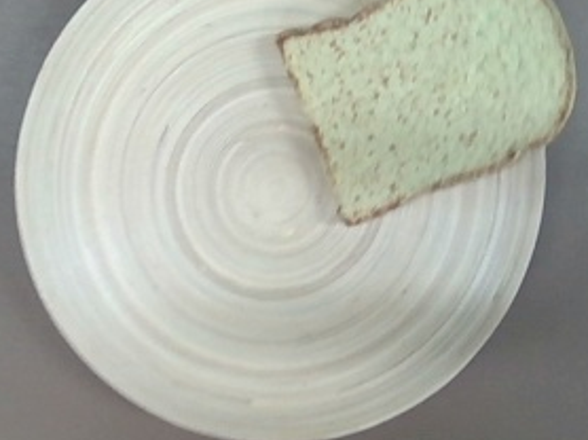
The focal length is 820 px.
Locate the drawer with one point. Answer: I can't see the drawer here.
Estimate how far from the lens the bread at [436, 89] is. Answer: ~463mm.
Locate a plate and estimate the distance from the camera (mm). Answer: [214, 263], 499mm
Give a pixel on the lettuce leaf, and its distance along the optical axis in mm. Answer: I can't find the lettuce leaf in this picture.
